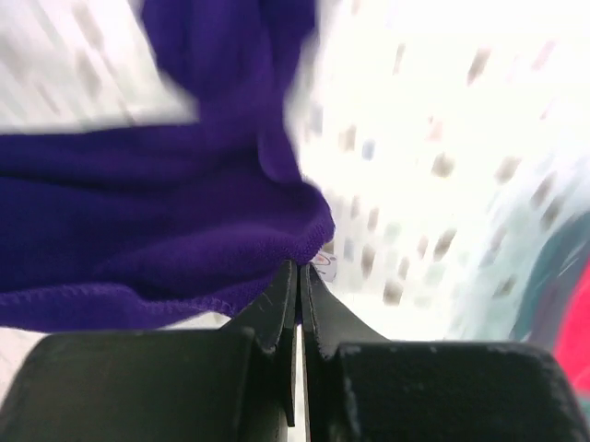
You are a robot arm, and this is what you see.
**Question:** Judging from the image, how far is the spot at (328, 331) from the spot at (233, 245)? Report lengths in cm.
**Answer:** Roughly 9.1 centimeters.

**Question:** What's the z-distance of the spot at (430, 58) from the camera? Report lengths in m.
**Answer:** Roughly 0.309 meters.

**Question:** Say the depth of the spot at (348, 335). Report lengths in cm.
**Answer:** Roughly 7.7 centimeters.

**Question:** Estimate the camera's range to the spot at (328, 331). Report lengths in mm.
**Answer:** Roughly 80 millimeters.

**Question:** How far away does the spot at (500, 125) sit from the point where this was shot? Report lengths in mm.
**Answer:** Roughly 314 millimeters.

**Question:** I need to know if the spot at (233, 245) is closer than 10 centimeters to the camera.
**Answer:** No.

